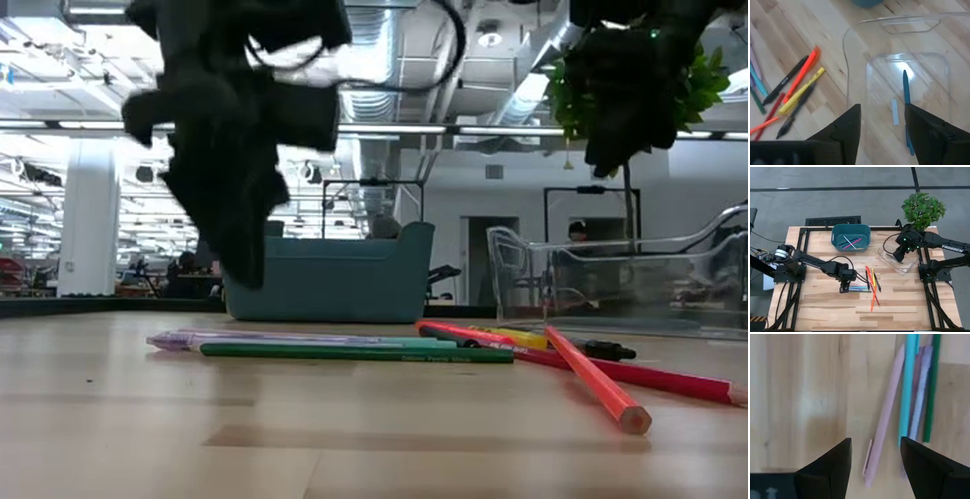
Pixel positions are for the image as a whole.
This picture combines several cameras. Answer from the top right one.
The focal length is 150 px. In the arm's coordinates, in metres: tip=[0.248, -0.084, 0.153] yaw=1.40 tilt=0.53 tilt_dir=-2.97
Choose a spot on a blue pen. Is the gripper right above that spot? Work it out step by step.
Blue pen: at (906, 91)
Where the gripper would land: (892, 106)
Error right in the image: about 0.027 m
Error up in the image: about 0.025 m
Image right, in the arm's axes = (cos(yaw), sin(yaw)) = (cos(1.40), sin(1.40)) = (0.170, 0.985)
Image up, in the arm's axes = (-sin(yaw), cos(yaw)) = (-0.985, 0.170)
Move = error right * image right + error up * image up = 0.027 * (0.170, 0.985) + 0.025 * (-0.985, 0.170) = (-0.020, 0.031) m
New position = tip + move = (0.248, -0.084) + (-0.020, 0.031) = (0.228, -0.053) m
Distance to move = sqrt((-0.020)^2 + 0.031^2) = 0.037 m
Lined up (within 0.02 m)? 0.037 >= 0.02, so no
